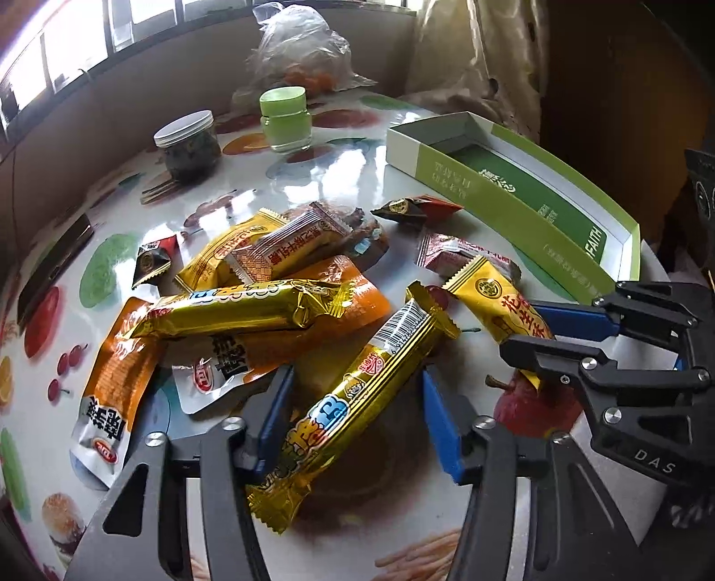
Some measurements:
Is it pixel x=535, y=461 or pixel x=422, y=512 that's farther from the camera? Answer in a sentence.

Comparing how far pixel x=535, y=461 and pixel x=422, y=512 are from the camera, the farther is pixel x=422, y=512.

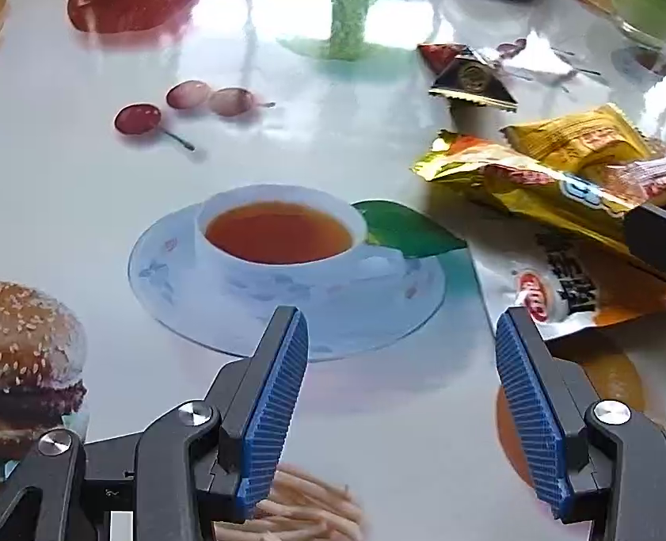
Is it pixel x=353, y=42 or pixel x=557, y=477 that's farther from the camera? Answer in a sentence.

Comparing how far pixel x=353, y=42 and pixel x=557, y=477 are from the camera, the farther is pixel x=353, y=42.

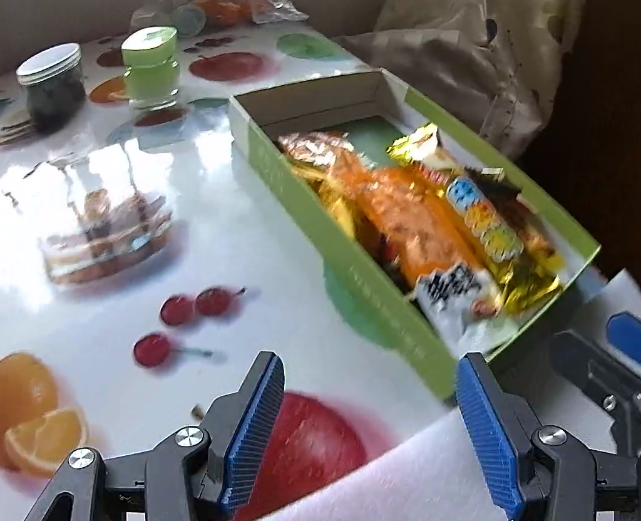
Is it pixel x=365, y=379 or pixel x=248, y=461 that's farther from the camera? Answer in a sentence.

Comparing how far pixel x=365, y=379 and pixel x=248, y=461 are from the camera, the farther is pixel x=365, y=379.

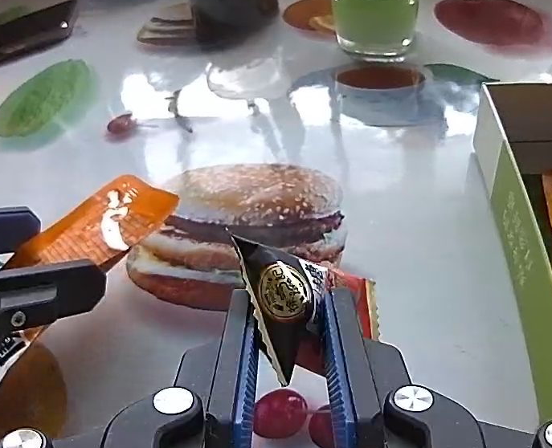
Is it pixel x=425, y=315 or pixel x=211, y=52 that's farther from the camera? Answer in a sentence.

Comparing how far pixel x=425, y=315 and pixel x=211, y=52 are from the camera, the farther is pixel x=211, y=52.

